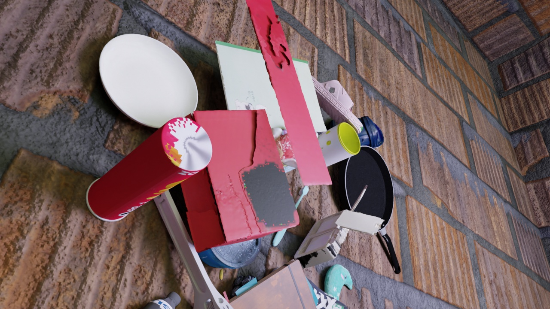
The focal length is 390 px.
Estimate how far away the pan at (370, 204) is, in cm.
104.0
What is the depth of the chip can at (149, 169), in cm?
51.7
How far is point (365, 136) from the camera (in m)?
1.065
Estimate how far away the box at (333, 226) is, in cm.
79.1
